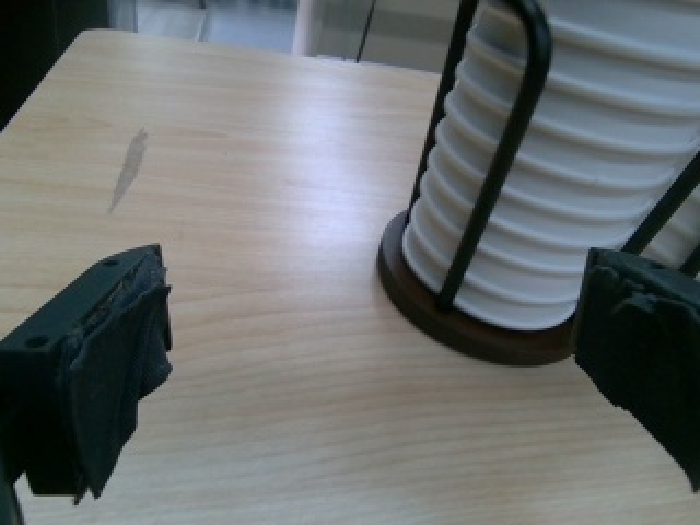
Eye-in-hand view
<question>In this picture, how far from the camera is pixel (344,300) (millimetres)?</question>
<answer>217 millimetres</answer>
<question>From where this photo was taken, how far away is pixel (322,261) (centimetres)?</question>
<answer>23.5 centimetres</answer>
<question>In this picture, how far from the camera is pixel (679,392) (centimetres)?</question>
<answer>7.8 centimetres</answer>
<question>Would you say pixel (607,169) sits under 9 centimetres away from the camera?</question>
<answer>No</answer>
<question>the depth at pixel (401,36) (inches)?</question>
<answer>62.9 inches</answer>
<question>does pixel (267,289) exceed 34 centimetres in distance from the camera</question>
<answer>No</answer>
